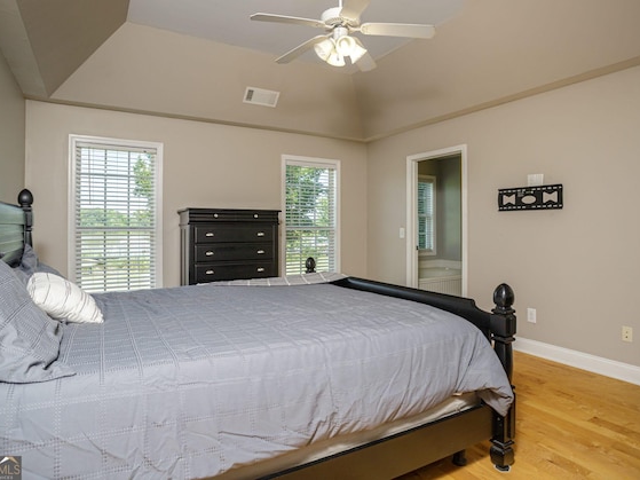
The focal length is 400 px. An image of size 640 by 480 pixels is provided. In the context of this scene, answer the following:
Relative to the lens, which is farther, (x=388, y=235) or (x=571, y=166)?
(x=388, y=235)

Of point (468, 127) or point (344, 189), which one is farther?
point (344, 189)

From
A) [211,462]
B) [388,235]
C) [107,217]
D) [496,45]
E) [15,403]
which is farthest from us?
[388,235]

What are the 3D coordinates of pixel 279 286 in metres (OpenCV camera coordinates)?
(-0.30, 0.35, 2.99)

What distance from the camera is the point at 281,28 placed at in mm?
3588

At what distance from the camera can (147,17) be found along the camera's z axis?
345cm

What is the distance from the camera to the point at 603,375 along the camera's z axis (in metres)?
3.25

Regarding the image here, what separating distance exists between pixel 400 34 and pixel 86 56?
2777 millimetres

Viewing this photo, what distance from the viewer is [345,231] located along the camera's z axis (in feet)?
18.7

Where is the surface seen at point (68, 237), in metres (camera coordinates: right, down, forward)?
(-2.53, -0.02, 4.00)

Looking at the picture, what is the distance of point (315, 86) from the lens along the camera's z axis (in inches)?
185

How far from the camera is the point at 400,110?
475 centimetres

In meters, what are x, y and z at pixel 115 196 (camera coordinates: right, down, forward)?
(-2.17, -0.46, 4.22)

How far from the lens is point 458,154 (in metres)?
4.55

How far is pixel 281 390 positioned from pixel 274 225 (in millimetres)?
3230

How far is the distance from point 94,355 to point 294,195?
4.16 metres

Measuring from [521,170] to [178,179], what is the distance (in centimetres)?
358

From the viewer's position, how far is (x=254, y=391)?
1.32 m

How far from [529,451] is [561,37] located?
295 centimetres

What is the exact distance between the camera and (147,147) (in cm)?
435

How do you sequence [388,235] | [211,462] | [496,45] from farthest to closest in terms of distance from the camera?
[388,235], [496,45], [211,462]

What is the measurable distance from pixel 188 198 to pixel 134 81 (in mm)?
1298

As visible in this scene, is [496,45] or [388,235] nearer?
[496,45]
